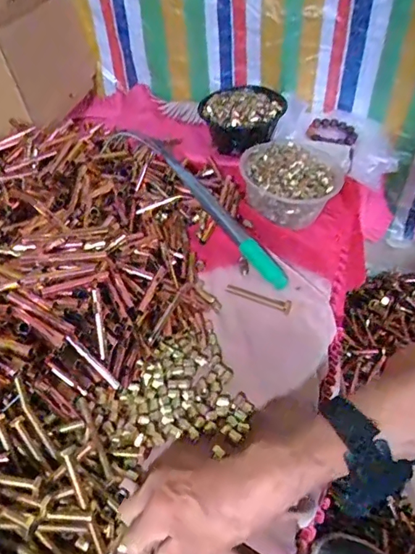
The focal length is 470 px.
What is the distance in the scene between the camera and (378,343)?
1.03 meters

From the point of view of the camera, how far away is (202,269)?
708 mm

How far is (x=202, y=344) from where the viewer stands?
59.8 centimetres

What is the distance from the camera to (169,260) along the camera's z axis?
680mm

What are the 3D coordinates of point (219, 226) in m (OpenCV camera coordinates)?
(0.019, -0.079, 0.743)

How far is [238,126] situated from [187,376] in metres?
0.51

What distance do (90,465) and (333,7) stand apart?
0.80 meters

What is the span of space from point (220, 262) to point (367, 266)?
62.0cm

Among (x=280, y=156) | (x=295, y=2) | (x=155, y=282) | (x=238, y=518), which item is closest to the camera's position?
(x=238, y=518)

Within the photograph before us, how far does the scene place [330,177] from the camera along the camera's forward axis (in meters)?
0.76

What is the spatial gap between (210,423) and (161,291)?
0.569 ft

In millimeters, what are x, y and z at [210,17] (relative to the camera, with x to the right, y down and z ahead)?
(5, -490, 892)

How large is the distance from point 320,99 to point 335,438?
2.523 feet

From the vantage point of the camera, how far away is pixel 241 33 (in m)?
0.90

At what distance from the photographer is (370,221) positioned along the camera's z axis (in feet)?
3.38

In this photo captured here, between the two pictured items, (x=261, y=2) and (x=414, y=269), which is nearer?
(x=261, y=2)

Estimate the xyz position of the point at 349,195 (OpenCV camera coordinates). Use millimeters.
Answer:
(271, -156, 914)

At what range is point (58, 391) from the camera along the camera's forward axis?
521 millimetres

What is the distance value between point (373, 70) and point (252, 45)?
23.1 cm

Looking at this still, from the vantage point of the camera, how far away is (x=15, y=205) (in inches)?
27.70

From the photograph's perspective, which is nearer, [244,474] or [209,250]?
[244,474]

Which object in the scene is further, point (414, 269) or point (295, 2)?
point (414, 269)

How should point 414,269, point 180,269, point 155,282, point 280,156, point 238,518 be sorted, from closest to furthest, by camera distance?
point 238,518
point 155,282
point 180,269
point 280,156
point 414,269
